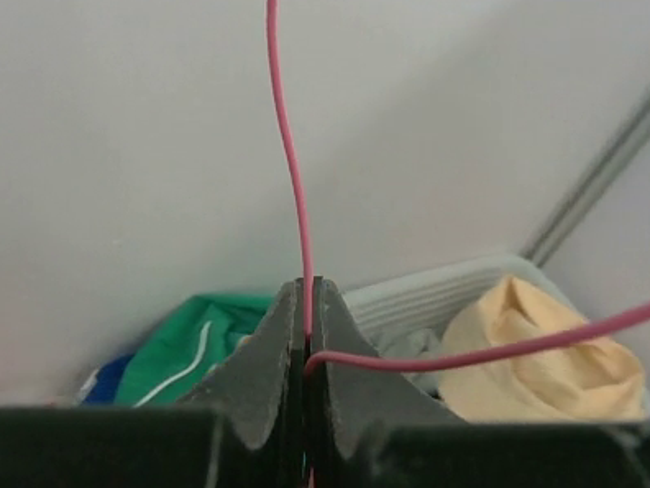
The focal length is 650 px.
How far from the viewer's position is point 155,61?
41.8cm

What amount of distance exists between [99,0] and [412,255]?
491mm

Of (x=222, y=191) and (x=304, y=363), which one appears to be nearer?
(x=304, y=363)

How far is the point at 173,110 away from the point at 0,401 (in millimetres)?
352

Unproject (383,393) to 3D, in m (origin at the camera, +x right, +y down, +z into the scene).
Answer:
(0.007, 0.019, 0.084)

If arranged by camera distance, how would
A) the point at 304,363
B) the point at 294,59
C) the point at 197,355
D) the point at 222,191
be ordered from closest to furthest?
the point at 304,363
the point at 294,59
the point at 222,191
the point at 197,355

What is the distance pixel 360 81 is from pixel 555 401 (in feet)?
1.260

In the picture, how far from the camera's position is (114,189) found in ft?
1.593

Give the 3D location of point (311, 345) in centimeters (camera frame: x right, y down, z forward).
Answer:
(-0.2, 1.6, 10.3)

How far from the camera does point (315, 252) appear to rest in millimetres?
671

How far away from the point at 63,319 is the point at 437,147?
1.260 ft

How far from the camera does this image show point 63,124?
421mm

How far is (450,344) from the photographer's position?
77.1 cm

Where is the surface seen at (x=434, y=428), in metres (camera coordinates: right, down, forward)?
(0.006, 0.010, 0.035)

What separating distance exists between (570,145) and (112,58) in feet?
1.793

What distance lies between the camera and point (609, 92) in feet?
2.293

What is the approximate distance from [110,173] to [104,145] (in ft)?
0.091

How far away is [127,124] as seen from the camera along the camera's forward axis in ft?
1.461

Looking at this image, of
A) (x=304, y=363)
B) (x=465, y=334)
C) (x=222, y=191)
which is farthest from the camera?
(x=465, y=334)

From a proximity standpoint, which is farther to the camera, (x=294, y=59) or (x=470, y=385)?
(x=470, y=385)

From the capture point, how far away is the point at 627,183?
78.7 cm

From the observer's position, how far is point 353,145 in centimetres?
57.3

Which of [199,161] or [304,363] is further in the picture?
[199,161]
